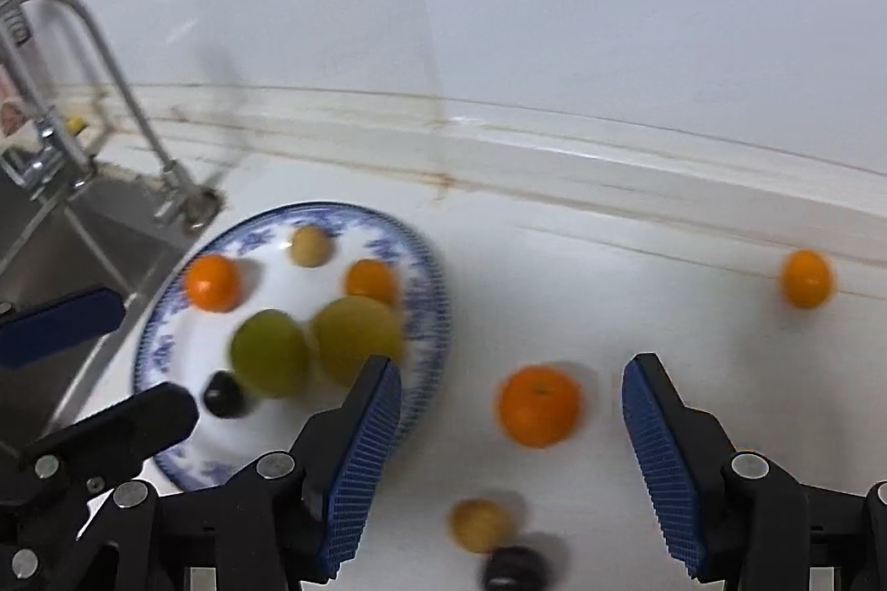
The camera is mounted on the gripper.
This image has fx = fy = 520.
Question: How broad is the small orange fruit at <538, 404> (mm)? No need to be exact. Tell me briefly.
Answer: It measures about 39 mm.

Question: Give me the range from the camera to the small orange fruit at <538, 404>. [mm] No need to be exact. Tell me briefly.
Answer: About 226 mm.

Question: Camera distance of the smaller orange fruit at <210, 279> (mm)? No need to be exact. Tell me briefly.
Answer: About 294 mm from the camera.

